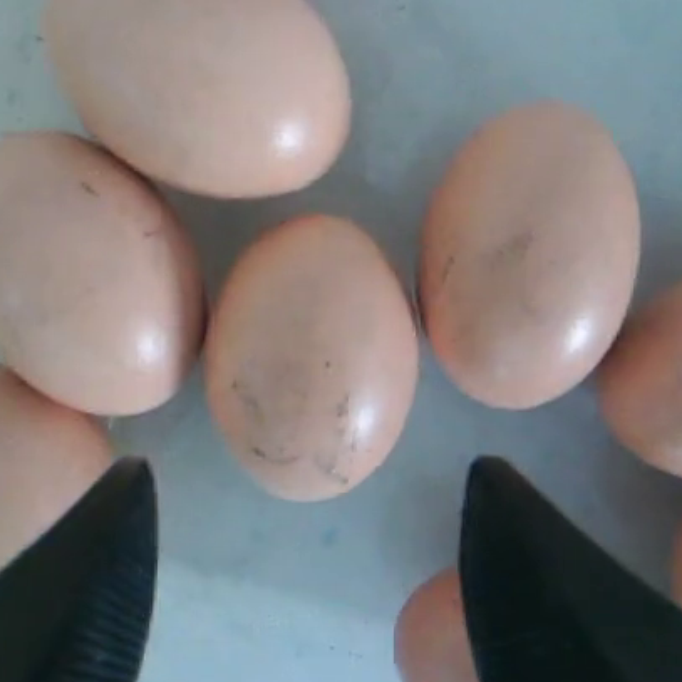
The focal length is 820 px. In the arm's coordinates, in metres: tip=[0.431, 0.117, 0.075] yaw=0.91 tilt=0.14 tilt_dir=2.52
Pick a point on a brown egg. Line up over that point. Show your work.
Brown egg: pixel (312, 347)
Going straight down, the gripper lands at: (314, 437)
Offset right in the image ≈ 0.000 m
Offset up in the image ≈ 0.016 m
Image right, in the arm's axes = (cos(yaw), sin(yaw)) = (cos(0.91), sin(0.91)) = (0.614, 0.790)
Image up, in the arm's axes = (-sin(yaw), cos(yaw)) = (-0.790, 0.614)
Move = offset right · image right + offset up · image up = 0.000 · (0.614, 0.790) + 0.016 · (-0.790, 0.614) = (-0.013, 0.010) m
Target = tip + move = (0.431, 0.117) + (-0.013, 0.010) = (0.418, 0.127) m
Length of the move = √((-0.013)² + 0.010²) = 0.016 m
Lined up before moving (within 0.02 m)? 0.016 < 0.02, so yes
